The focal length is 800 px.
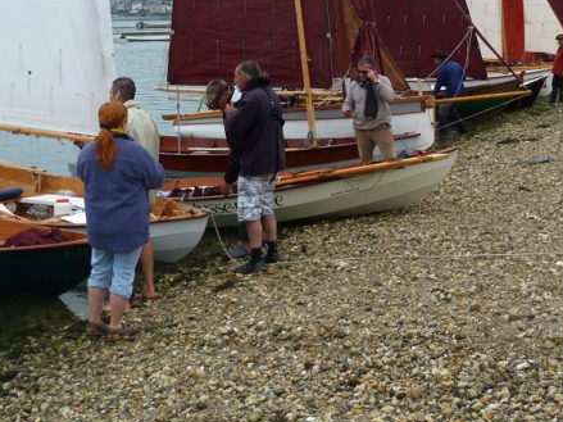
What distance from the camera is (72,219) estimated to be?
10.8m

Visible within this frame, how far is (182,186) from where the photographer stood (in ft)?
42.2

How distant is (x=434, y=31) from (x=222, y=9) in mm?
7798

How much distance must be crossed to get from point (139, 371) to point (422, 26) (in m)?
14.6

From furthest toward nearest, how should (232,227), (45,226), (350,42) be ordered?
(350,42) → (232,227) → (45,226)

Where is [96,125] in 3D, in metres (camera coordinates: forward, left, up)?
(11.86, 2.70, 1.28)

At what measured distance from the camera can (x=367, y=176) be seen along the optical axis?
1151cm

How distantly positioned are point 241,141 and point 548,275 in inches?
139

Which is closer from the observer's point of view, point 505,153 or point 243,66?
point 243,66

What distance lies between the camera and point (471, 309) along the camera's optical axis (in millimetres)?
7459

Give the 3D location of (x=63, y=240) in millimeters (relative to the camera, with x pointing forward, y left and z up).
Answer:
(9671, 2549, -321)

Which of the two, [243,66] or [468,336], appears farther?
[243,66]

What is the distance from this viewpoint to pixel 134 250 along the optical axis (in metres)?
7.52

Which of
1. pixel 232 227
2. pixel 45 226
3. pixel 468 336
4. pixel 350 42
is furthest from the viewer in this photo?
pixel 350 42

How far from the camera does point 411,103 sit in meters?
16.0

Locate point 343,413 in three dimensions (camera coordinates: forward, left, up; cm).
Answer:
(592, -45, -143)

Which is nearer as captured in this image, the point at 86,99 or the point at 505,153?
the point at 86,99

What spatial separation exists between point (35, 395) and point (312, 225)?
17.8 ft

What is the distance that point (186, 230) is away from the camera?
10.1 meters

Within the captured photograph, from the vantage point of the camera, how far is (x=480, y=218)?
36.8ft

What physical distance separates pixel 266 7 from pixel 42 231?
5915 mm

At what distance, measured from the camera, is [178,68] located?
14565mm

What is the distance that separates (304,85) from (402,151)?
2.13m
